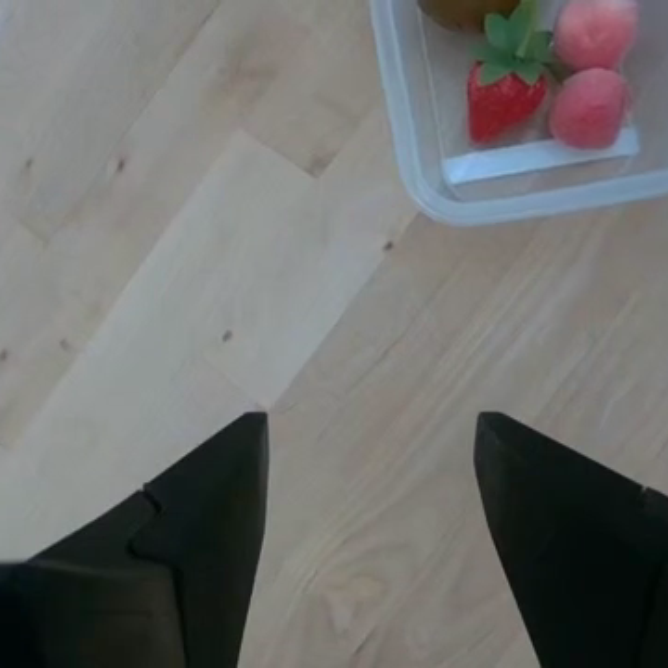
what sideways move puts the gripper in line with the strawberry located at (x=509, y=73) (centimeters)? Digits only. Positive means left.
-6.3

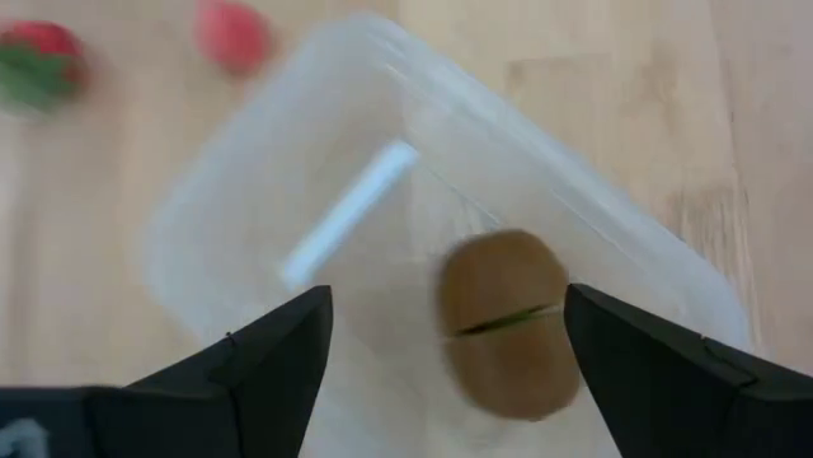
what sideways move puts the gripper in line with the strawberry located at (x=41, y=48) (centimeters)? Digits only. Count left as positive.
17.9

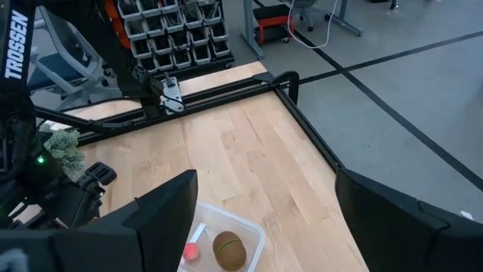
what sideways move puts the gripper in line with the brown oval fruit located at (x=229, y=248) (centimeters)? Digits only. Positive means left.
3.3

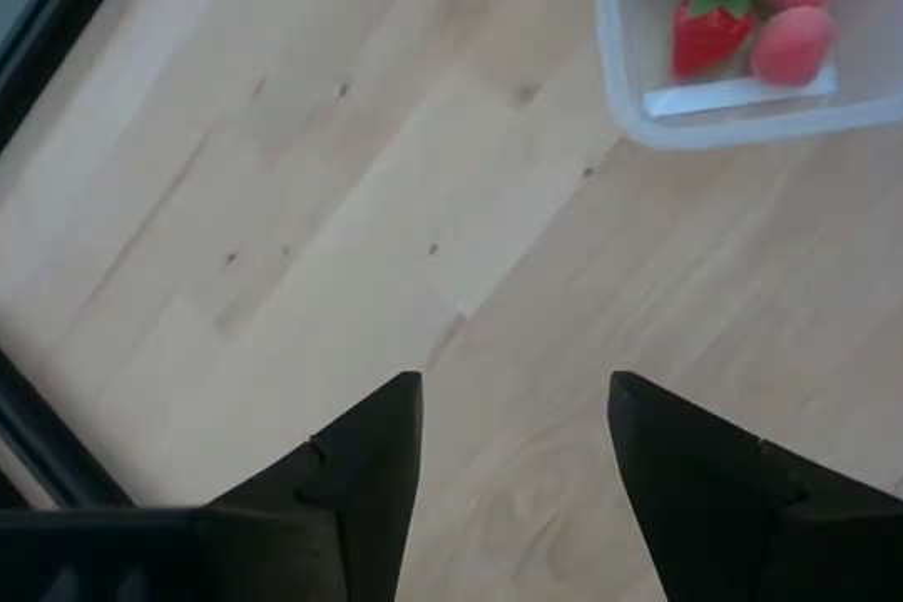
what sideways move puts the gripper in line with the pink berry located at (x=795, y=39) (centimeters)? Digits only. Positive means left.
-12.2

